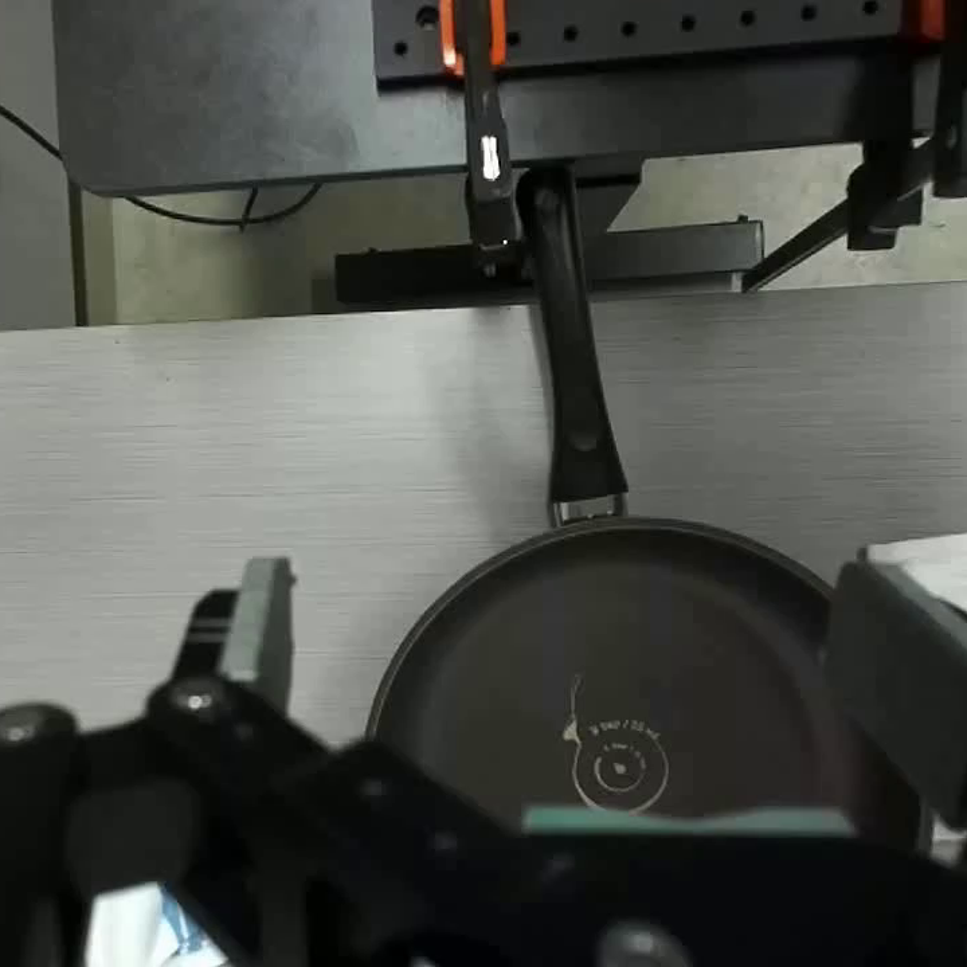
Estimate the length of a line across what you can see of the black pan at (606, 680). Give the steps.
Actual size ≈ 22.3 cm
Edges: (369, 729), (697, 524)
Apparent size = √((697 − 369)² + (729 − 524)²) = 387 px
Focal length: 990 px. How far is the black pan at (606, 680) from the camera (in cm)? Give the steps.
Distance from the camera = focal length × actual size ÷ apparent size = 990 × 22.3 ÷ 387 = 57.0 cm
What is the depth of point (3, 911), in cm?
8.1
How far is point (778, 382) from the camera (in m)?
0.590
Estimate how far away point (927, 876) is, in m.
0.091
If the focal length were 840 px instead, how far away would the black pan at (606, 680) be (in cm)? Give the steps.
Distance from the camera = focal length × actual size ÷ apparent size = 840 × 22.3 ÷ 387 = 48.4 cm
